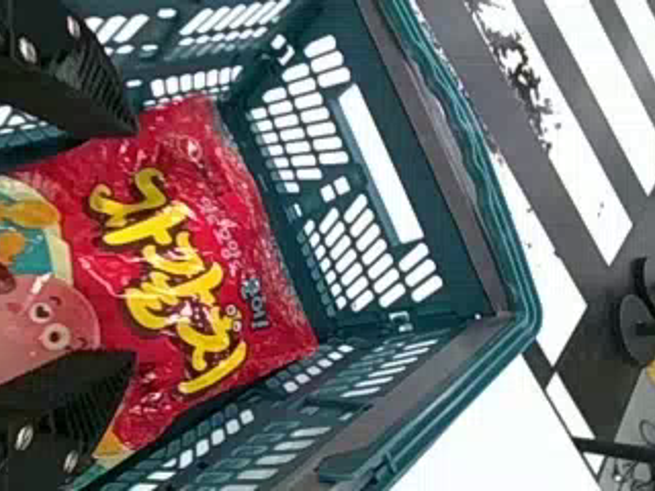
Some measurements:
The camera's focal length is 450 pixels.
Operator: Relative to the camera, is the point at (633, 334) nearer than the point at (256, 266)?
Robot: No
Operator: Is the point at (608, 72) nearer the camera than the point at (574, 324), or is it the reverse?
Robot: The point at (574, 324)
Operator: What's the camera depth reading for the point at (557, 131)?
Robot: 2.16 m
